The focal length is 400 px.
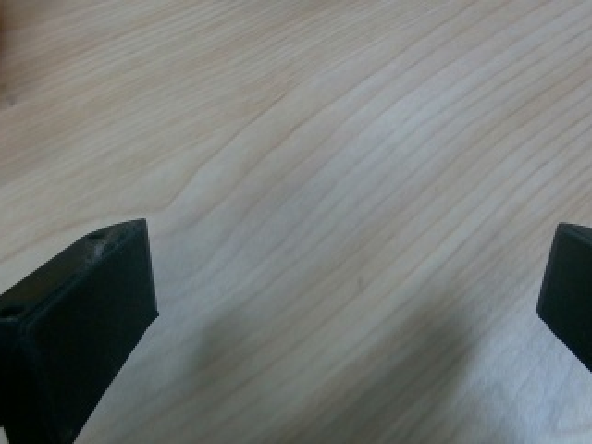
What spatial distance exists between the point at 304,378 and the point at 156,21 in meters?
0.148

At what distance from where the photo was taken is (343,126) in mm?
142

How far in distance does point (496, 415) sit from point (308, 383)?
51 mm

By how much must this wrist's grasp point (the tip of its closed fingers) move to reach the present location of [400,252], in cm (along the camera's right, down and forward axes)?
(1.9, 0.2, 1.0)

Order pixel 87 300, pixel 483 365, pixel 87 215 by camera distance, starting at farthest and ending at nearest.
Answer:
pixel 87 215
pixel 483 365
pixel 87 300

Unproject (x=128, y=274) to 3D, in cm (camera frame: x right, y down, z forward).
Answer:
(-3.3, 1.0, 8.0)

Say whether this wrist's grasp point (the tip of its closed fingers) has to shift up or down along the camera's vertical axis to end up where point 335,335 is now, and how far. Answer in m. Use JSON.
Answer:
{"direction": "down", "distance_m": 0.025}

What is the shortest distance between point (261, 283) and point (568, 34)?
15.6 centimetres

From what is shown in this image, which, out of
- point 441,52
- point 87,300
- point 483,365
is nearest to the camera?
point 87,300

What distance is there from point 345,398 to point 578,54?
0.155 m

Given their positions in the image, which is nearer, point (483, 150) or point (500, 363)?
point (500, 363)

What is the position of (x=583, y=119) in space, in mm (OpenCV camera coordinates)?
(103, -37, 140)

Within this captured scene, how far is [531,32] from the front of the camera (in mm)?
157

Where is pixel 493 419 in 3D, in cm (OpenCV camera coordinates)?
(5.2, 5.2, 10.4)

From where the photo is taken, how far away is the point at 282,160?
13.7 cm

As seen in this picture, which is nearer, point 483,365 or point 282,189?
point 483,365

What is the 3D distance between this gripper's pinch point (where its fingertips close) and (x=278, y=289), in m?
0.023

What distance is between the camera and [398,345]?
0.369ft

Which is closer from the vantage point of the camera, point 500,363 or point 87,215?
point 500,363

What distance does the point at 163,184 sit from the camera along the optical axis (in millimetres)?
135

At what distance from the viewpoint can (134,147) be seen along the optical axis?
0.464 feet

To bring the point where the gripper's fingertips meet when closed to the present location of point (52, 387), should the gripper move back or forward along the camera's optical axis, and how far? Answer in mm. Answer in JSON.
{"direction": "back", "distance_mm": 53}

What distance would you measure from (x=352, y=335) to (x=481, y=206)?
0.196ft

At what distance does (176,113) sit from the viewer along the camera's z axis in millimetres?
146

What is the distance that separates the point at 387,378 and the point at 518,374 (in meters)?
0.037

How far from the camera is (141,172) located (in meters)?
0.137

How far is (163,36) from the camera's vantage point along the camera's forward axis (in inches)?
6.36
